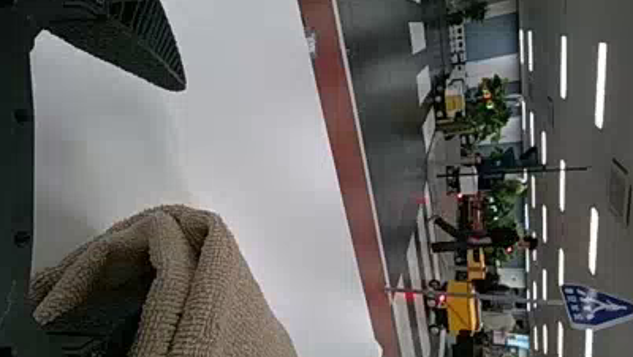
Of pixel x=326, y=334 and pixel x=48, y=182, the one in front from the camera's view is pixel x=48, y=182.
Pixel x=407, y=229 sits 14.9 feet from the camera.
In this image, the depth of pixel x=559, y=46 is roughly 21.6 feet.
From the lens, pixel x=68, y=114 is about 0.6 feet away.
